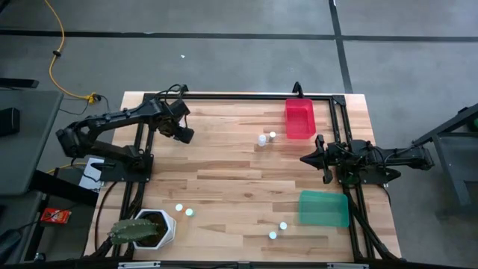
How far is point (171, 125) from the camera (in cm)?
90.4
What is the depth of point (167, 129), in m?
0.90
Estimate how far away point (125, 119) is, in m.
0.73
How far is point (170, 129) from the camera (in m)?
0.92
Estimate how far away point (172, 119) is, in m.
0.92
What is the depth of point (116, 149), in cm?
85.0
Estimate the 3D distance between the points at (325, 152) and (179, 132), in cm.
56.7
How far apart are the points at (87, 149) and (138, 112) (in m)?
0.18
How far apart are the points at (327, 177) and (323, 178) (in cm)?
5.9
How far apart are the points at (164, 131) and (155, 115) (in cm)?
12.8
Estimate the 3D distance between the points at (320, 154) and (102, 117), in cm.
73.3
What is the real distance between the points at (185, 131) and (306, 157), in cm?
47.7
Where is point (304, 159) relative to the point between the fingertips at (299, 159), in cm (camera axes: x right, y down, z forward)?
1.4, -0.1, -1.0
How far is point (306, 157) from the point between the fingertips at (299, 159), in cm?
2.6
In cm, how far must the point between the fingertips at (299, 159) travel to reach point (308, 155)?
3.3
